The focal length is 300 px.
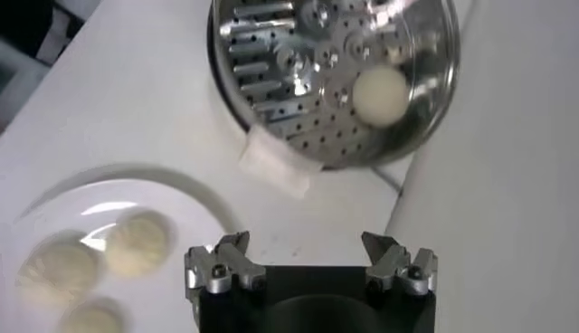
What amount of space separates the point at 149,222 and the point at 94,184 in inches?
3.49

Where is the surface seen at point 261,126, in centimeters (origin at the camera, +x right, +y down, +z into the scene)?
(-3.4, -4.6, 32.7)

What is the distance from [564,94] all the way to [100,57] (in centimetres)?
65.6

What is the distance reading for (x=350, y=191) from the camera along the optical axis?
1.802 ft

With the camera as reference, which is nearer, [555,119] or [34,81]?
[555,119]

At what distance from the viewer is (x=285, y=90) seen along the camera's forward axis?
1.195 ft

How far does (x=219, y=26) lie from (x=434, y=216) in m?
0.443

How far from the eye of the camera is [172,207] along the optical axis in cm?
43.6

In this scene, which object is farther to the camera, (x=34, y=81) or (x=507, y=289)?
(x=34, y=81)

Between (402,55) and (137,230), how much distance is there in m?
0.451

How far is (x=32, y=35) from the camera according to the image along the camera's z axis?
0.783 meters

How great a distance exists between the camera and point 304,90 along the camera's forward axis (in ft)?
1.222

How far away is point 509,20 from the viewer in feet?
1.829

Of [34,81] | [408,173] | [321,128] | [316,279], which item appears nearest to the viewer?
[316,279]

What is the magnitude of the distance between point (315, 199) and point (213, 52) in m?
0.299

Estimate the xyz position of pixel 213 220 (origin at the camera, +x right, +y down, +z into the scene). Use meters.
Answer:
(-0.121, 0.080, 0.449)

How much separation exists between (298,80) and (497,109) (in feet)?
1.164

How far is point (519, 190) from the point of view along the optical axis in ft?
1.296

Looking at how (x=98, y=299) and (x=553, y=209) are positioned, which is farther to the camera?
(x=98, y=299)

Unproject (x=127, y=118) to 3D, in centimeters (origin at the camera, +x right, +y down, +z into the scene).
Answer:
(-24.6, -7.2, 43.6)

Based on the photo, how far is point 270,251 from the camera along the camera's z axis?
19.39 inches

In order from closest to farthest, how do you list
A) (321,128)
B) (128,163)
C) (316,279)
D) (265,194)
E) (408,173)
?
1. (316,279)
2. (321,128)
3. (128,163)
4. (265,194)
5. (408,173)

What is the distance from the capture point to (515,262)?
35.9cm
